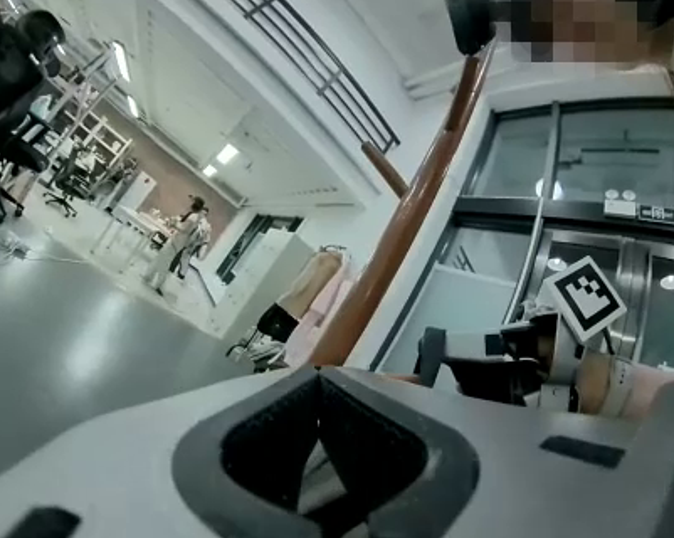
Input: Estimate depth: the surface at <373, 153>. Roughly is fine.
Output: approximately 12 in
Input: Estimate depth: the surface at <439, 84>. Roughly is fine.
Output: approximately 141 in
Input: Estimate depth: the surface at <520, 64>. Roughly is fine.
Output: approximately 98 in
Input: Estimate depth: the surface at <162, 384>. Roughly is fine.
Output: approximately 55 in
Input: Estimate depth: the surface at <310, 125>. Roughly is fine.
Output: approximately 107 in
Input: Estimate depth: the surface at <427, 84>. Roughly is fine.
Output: approximately 145 in
